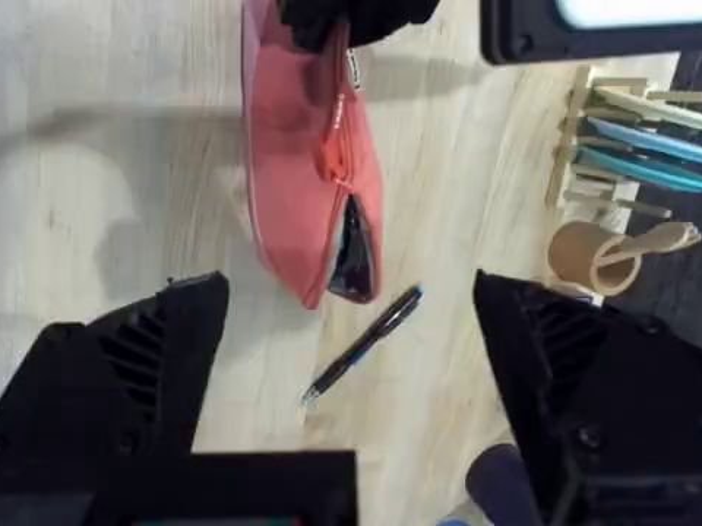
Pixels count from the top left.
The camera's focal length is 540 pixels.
1. From the camera's point of view, how much farther is the black pen at 361,344 than the pouch at 306,174? Use m. Round it.
0.13 m.
2. which one closer to camera, the point at 91,32 or the point at 379,441?
The point at 91,32.
3. distance from camera to the point at 435,377? Use m. Round it.
0.53 m.
4. How distant is the pouch at 306,174 from the point at 91,32? Use m. Round it.
0.17 m.
5. depth from camera for the point at 461,130
Use m. Round it.
0.46 m.
6. Let me know the depth of the point at 306,373. Use m. Round it.
0.47 m.
7. The point at 446,433 — depth? Use m. Round it.
0.55 m.
